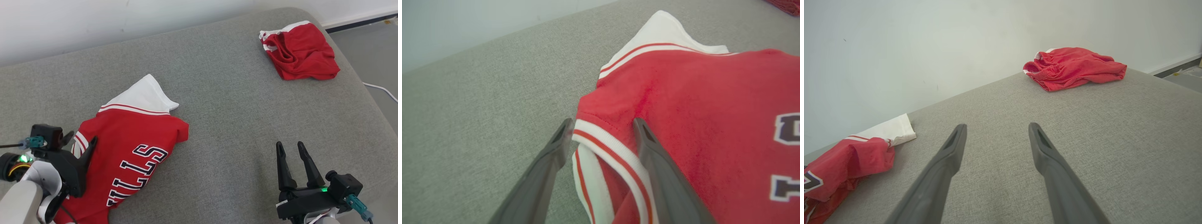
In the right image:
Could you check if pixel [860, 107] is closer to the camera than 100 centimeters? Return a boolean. True
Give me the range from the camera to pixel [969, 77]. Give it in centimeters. 60.5 centimeters
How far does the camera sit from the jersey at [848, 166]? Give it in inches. 7.4 inches
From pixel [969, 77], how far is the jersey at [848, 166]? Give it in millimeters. 469 millimeters
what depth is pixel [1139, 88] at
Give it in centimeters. 24.8 centimeters
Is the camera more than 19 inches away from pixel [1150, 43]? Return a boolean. True
